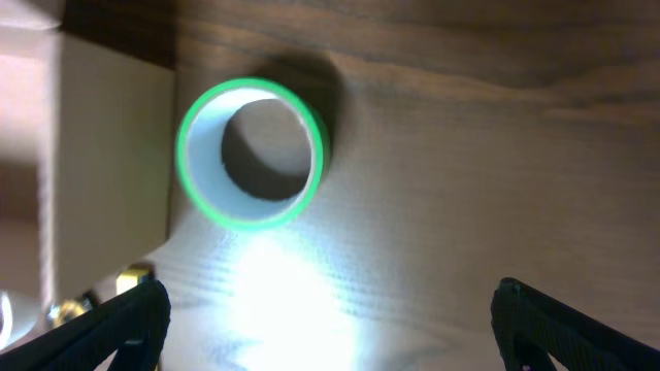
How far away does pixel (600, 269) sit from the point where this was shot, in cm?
23.2 centimeters

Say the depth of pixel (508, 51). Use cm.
21.4 centimeters

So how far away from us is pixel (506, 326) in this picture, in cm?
8.8 centimeters

